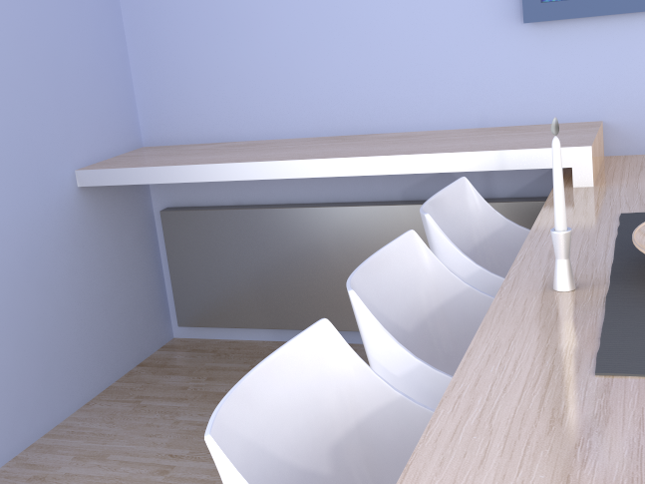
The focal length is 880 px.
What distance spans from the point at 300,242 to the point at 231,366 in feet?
1.83

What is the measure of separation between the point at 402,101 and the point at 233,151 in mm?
645

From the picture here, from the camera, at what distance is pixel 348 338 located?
11.7 ft

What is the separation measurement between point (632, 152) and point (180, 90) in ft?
5.68

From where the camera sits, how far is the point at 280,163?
2.93 meters

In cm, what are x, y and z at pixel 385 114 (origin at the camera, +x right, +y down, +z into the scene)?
(23, -47, 323)

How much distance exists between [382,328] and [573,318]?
35 cm

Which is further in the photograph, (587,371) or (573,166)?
(573,166)

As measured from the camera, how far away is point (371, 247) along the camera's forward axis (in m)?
3.32

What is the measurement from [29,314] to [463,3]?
1823 mm

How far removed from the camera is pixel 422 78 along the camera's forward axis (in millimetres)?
3147

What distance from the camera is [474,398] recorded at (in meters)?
1.36

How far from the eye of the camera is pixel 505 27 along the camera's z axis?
118 inches

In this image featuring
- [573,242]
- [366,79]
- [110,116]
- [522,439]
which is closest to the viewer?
[522,439]

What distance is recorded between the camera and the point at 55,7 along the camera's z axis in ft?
10.3

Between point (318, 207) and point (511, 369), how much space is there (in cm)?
197

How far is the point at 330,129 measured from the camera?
3330 millimetres

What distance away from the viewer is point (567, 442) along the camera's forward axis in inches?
47.1

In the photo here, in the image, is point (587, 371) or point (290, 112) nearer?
point (587, 371)

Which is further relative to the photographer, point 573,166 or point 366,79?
point 366,79

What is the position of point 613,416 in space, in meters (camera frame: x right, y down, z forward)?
(0.41, 0.25, 1.25)

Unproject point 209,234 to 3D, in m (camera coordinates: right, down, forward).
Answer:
(-0.45, -0.03, 3.56)

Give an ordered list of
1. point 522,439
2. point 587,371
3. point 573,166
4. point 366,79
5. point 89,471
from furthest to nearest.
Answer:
point 366,79
point 89,471
point 573,166
point 587,371
point 522,439
